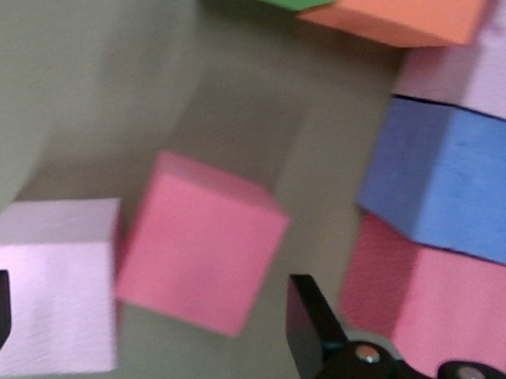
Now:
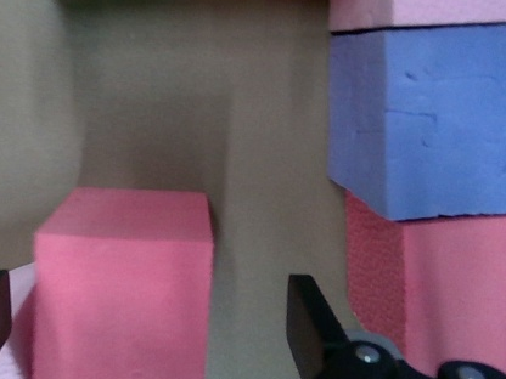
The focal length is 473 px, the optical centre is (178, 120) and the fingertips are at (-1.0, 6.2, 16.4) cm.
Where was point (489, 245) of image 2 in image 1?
[475, 280]
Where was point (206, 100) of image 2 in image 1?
[282, 114]
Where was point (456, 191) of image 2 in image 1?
[465, 234]
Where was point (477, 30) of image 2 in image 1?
out of view
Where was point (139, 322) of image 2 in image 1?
[213, 261]
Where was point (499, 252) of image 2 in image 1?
[480, 286]
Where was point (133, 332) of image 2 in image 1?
[207, 268]
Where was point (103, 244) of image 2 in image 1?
[211, 196]
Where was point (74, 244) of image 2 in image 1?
[190, 189]
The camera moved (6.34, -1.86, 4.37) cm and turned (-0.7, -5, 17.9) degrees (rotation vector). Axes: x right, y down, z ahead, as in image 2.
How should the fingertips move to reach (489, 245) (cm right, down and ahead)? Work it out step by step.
Match in image 1: (475, 280)
Lens distortion: small
Corrected for the turn = (475, 280) rotated by (0.7, 5, -17.9) degrees = (572, 172)
Shift in x = 572 - 489 = 83 px
Pixels from centre = 572 - 178 = 394 px
Depth = (focal length * move right - pixels from centre * move ahead) / shift = (473 * 6.34 - 394 * 4.37) / 83 = (2998.82 - 1721.78) / 83 = 1277.04 / 83 = 15.4 cm
Right of the camera = (x - centre x) * depth / focal length = (489 - 178) * 15.4 / 473 = 10.1 cm
Down from the camera = (y - centre y) * depth / focal length = (245 - 120) * 15.4 / 473 = 4.1 cm
Offset = (right, down, depth) - fingertips = (10.1, 4.1, 15.4) - (-1.0, 6.2, 16.4) = (11.1, -2.1, -1.0) cm
Between the fingers? no
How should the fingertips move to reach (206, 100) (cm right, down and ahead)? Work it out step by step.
Match in image 1: (282, 114)
Lens distortion: small
Corrected for the turn = (282, 114) rotated by (0.7, 5, -17.9) degrees = (318, 69)
Shift in x = 318 - 206 = 112 px
Pixels from centre = 318 - 178 = 140 px
Depth = (focal length * move right - pixels from centre * move ahead) / shift = (473 * 6.34 - 140 * 4.37) / 112 = (2998.82 - 611.8) / 112 = 2387.02 / 112 = 21.3 cm
Right of the camera = (x - centre x) * depth / focal length = (206 - 178) * 21.3 / 473 = 1.3 cm
Down from the camera = (y - centre y) * depth / focal length = (100 - 120) * 21.3 / 473 = -0.9 cm
Offset = (right, down, depth) - fingertips = (1.3, -0.9, 21.3) - (-1.0, 6.2, 16.4) = (2.3, -7.1, 4.9) cm
Between the fingers? no
